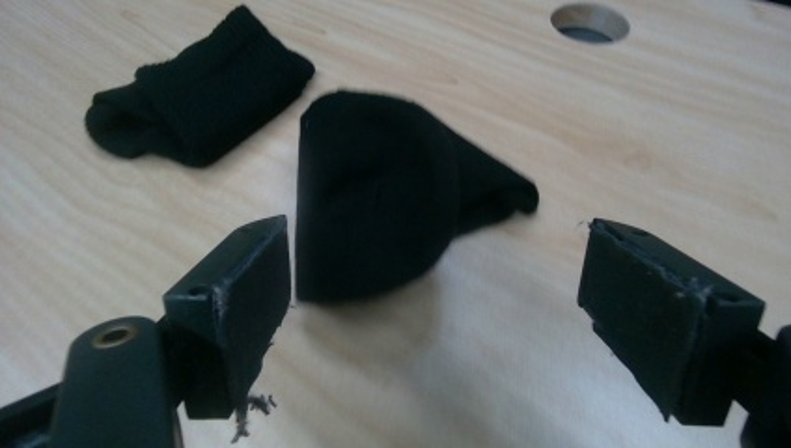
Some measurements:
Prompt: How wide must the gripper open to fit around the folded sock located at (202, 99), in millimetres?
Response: 57 mm.

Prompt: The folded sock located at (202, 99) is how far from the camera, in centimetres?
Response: 19.8 cm.

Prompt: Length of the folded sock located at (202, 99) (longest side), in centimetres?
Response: 10.5 cm.

